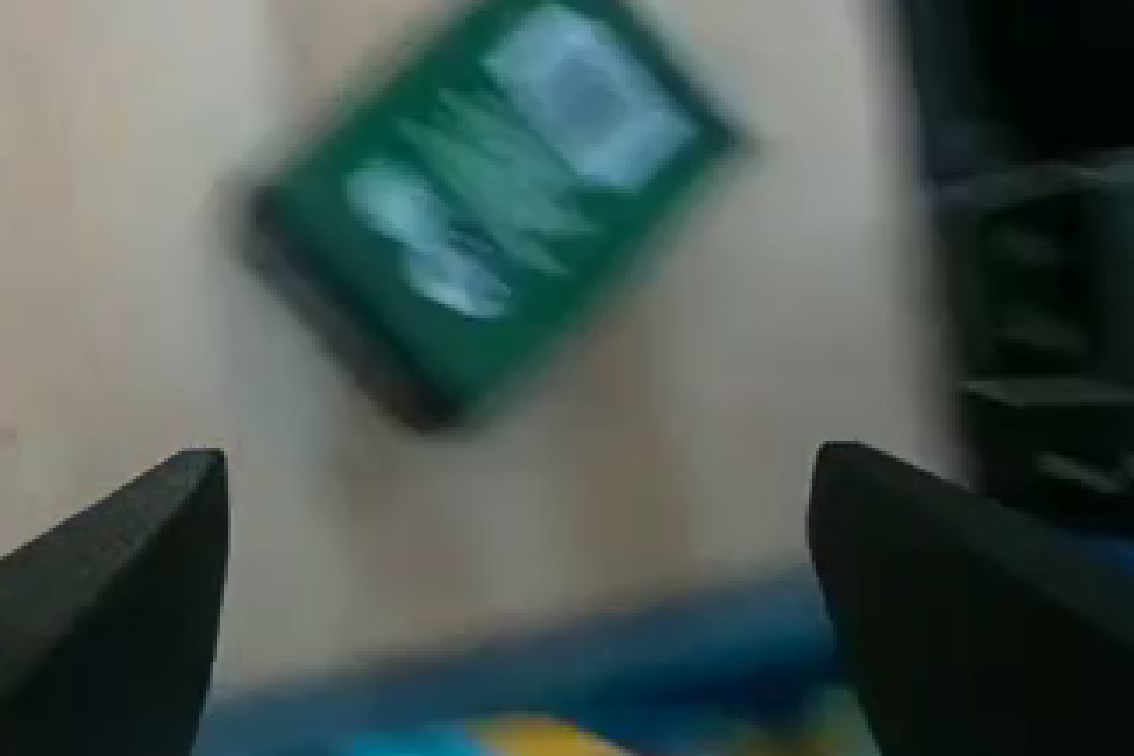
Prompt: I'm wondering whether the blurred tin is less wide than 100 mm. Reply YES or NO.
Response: YES

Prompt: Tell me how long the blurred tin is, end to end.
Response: 84 mm

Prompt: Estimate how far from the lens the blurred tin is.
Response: 197 mm

